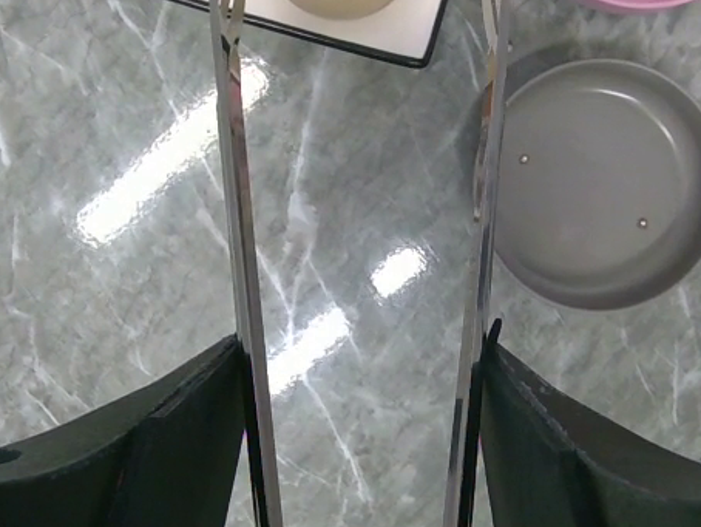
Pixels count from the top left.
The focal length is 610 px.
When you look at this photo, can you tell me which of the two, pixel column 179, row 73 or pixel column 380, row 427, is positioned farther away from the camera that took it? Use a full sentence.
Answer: Of pixel column 179, row 73 and pixel column 380, row 427, the one sitting further away is pixel column 380, row 427.
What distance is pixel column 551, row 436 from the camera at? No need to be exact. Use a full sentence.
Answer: Pixel column 551, row 436 has a depth from the camera of 84 mm.
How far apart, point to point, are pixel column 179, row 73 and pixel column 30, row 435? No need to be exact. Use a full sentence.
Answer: In the real scene, pixel column 179, row 73 and pixel column 30, row 435 are separated by 197 mm, point to point.
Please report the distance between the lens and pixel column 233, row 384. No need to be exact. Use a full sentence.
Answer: Seen from the camera, pixel column 233, row 384 lies at a depth of 133 mm.
